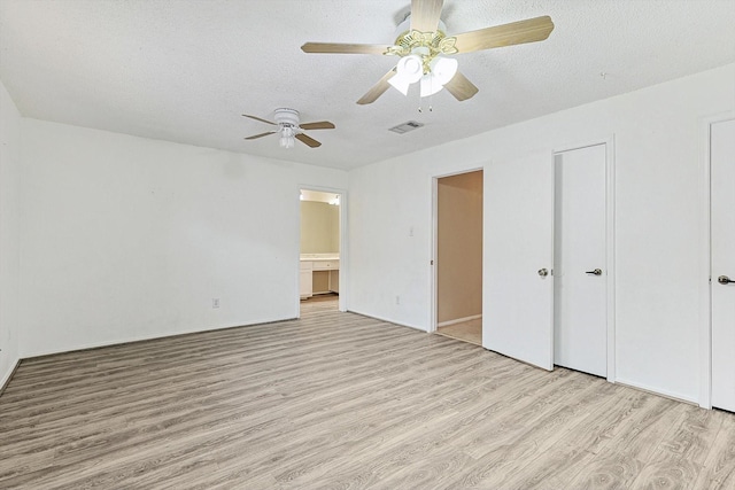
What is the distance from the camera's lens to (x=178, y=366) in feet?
10.9

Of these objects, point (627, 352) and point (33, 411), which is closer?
point (33, 411)

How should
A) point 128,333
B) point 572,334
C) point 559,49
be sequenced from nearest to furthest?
1. point 559,49
2. point 572,334
3. point 128,333

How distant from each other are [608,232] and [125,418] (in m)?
4.01

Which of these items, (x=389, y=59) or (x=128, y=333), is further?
(x=128, y=333)

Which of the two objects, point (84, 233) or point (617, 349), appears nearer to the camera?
point (617, 349)

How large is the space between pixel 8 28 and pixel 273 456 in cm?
293

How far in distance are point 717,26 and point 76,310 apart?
19.3 feet

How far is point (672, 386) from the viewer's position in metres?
2.64

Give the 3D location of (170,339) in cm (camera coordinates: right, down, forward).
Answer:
(-245, 117, 426)

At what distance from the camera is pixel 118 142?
4.02 metres

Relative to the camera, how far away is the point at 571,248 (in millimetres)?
3289

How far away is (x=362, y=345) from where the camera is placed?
157 inches

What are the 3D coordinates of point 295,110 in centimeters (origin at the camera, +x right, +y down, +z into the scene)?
(-68, -127, 322)

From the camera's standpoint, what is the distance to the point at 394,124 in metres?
3.65

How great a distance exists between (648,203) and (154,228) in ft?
16.9

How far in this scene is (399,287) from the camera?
5059mm

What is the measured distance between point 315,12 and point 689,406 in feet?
12.0

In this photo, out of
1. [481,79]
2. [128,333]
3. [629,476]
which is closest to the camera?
[629,476]

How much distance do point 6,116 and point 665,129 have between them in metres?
5.41

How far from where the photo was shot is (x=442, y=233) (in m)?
4.81

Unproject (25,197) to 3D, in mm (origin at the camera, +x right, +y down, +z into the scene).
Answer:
(-3497, -482, 3502)

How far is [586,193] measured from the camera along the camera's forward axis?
3162 millimetres
